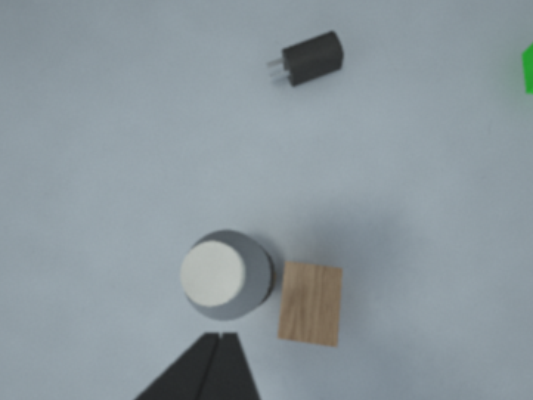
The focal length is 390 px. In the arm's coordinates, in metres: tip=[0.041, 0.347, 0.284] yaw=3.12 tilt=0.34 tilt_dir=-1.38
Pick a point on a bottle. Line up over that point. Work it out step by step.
Bottle: at (225, 275)
Where the gripper would land: (272, 304)
Gap right in the picture ≈ -0.013 m
Gap up in the picture ≈ 0.021 m
Picture right, in the arm's axes = (cos(yaw), sin(yaw)) = (cos(3.12), sin(3.12)) = (-1.000, 0.022)
Picture up, in the arm's axes = (-sin(yaw), cos(yaw)) = (-0.022, -1.000)
Move = gap right × picture right + gap up × picture up = -0.013 × (-1.000, 0.022) + 0.021 × (-0.022, -1.000) = (0.013, -0.021) m
New position = tip + move = (0.041, 0.347) + (0.013, -0.021) = (0.054, 0.326) m
Distance to move = √(0.013² + (-0.021)²) = 0.025 m
Already lined up (within 0.02 m)? 0.025 ≥ 0.02, so no
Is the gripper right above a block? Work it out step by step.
Block: at (310, 304)
Where the gripper would land: (272, 304)
Gap right in the picture ≈ 0.029 m
Gap up in the picture ≈ 0.002 m
Picture right, in the arm's axes = (cos(yaw), sin(yaw)) = (cos(3.12), sin(3.12)) = (-1.000, 0.022)
Picture up, in the arm's axes = (-sin(yaw), cos(yaw)) = (-0.022, -1.000)
Move = gap right × picture right + gap up × picture up = 0.029 × (-1.000, 0.022) + 0.002 × (-0.022, -1.000) = (-0.029, -0.001) m
New position = tip + move = (0.041, 0.347) + (-0.029, -0.001) = (0.012, 0.346) m
Distance to move = √((-0.029)² + (-0.001)²) = 0.029 m
Lined up (within 0.02 m)? 0.029 ≥ 0.02, so no
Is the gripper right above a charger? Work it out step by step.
Charger: at (310, 59)
Where the gripper would land: (272, 304)
Gap right in the picture ≈ 0.038 m
Gap up in the picture ≈ 0.187 m
Picture right, in the arm's axes = (cos(yaw), sin(yaw)) = (cos(3.12), sin(3.12)) = (-1.000, 0.022)
Picture up, in the arm's axes = (-sin(yaw), cos(yaw)) = (-0.022, -1.000)
Move = gap right × picture right + gap up × picture up = 0.038 × (-1.000, 0.022) + 0.187 × (-0.022, -1.000) = (-0.042, -0.186) m
New position = tip + move = (0.041, 0.347) + (-0.042, -0.186) = (-0.001, 0.161) m
Distance to move = √((-0.042)² + (-0.186)²) = 0.191 m
Lined up (within 0.02 m)? 0.191 ≥ 0.02, so no
